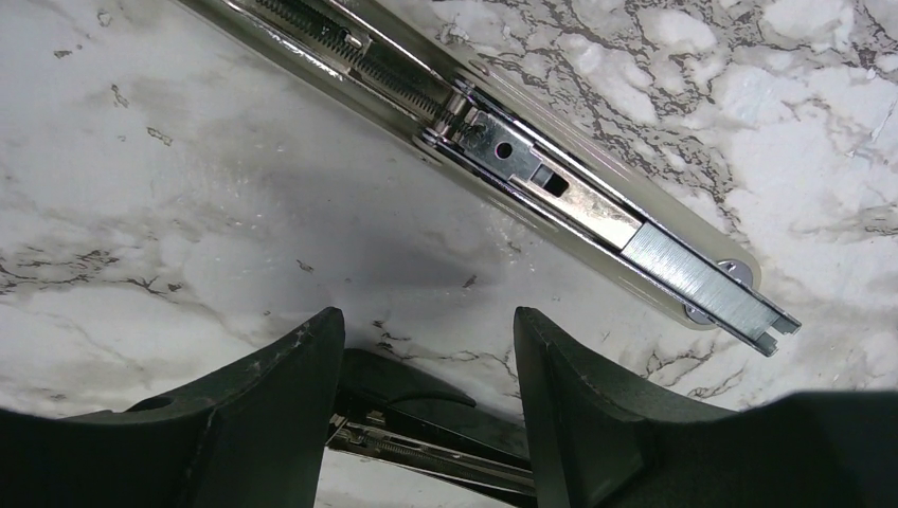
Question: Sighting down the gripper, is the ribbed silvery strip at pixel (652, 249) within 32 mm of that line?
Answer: no

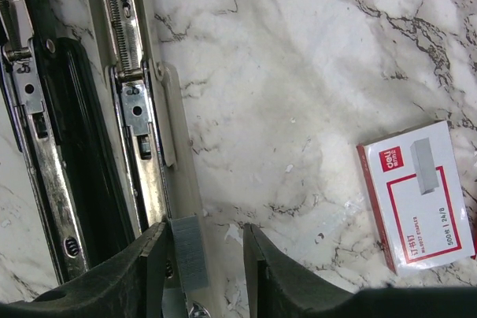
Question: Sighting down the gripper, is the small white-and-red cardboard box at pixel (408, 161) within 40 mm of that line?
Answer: no

